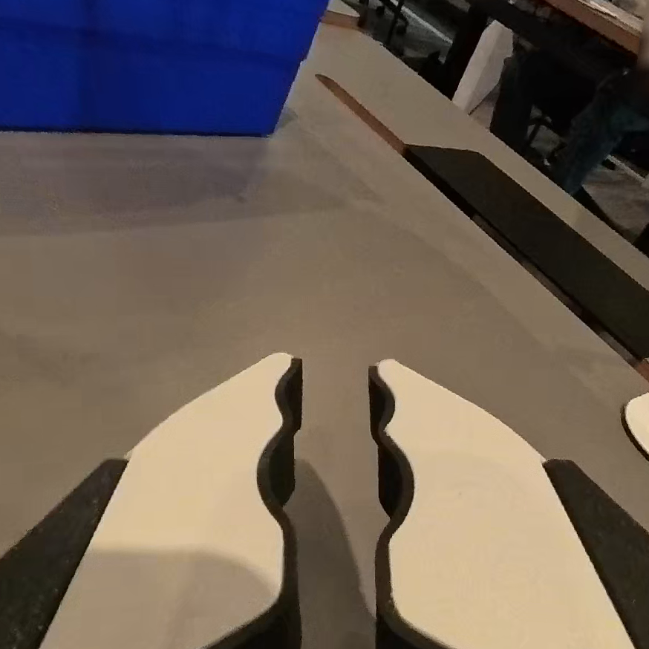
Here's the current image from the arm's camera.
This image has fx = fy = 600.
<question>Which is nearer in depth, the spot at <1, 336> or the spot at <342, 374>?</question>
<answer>spot at <1, 336></answer>
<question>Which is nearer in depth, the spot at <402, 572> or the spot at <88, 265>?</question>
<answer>spot at <402, 572></answer>
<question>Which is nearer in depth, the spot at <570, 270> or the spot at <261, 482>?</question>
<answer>spot at <261, 482></answer>
